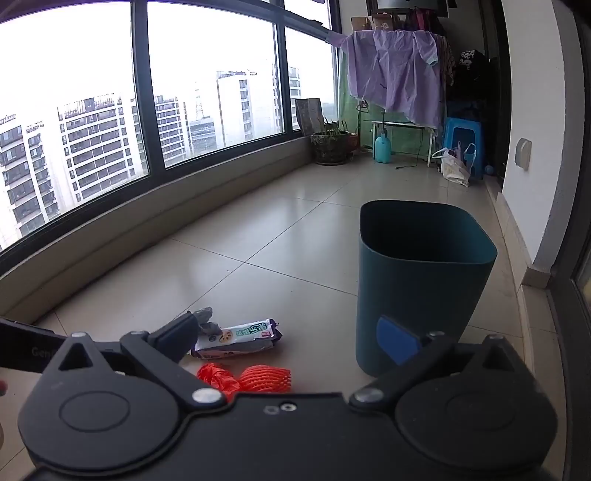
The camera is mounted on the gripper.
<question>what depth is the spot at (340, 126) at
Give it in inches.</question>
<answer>approx. 79.2 inches</answer>
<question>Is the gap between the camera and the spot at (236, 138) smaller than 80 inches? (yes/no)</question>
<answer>yes</answer>
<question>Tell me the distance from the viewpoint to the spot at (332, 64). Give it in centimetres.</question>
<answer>approx. 199.6 centimetres</answer>
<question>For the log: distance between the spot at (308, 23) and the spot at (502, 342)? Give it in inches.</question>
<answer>approx. 84.0 inches</answer>
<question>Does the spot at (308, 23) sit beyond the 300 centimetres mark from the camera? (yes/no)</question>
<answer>no</answer>
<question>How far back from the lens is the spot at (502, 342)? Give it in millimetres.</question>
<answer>approx. 71 millimetres</answer>
